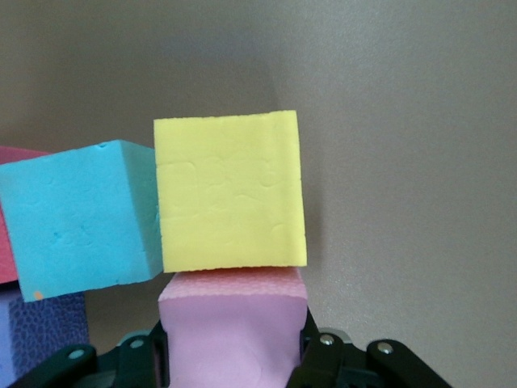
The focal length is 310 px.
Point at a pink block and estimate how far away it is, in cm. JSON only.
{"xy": [233, 323], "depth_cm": 11.8}
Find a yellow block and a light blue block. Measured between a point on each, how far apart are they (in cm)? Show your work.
Yellow block: pixel (230, 194), depth ≈ 12.7 cm
Light blue block: pixel (81, 218), depth ≈ 13.1 cm
Difference across the image ≈ 6.4 cm
Depth difference = 13.1 − 12.7 = 0.4 cm
Distance = √(difference across the image² + depth difference²) = √(6.4² + 0.4²) = 6.4 cm
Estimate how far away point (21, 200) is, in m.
0.132
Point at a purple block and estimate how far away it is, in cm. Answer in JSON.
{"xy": [32, 335], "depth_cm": 14.9}
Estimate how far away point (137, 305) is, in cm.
19.2
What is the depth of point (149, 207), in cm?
14.1
